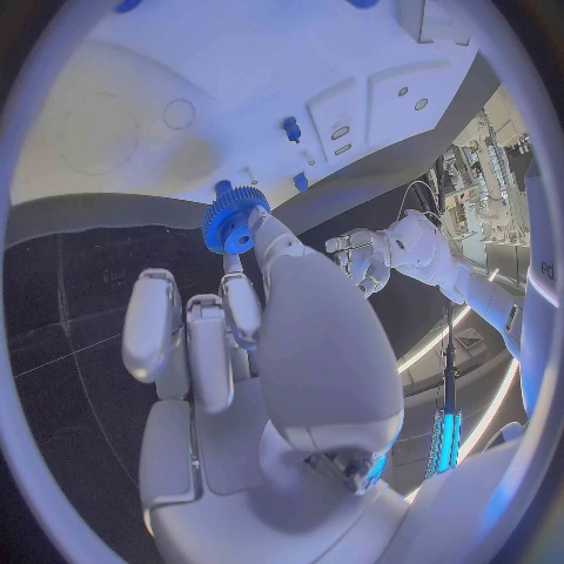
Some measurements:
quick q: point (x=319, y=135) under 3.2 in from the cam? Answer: no
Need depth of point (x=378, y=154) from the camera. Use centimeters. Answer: 22.8
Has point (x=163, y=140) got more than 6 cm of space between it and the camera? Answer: yes
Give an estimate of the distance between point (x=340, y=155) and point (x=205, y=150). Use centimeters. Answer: 18.8
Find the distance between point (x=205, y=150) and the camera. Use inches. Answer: 4.8
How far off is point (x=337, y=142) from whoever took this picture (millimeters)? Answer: 168
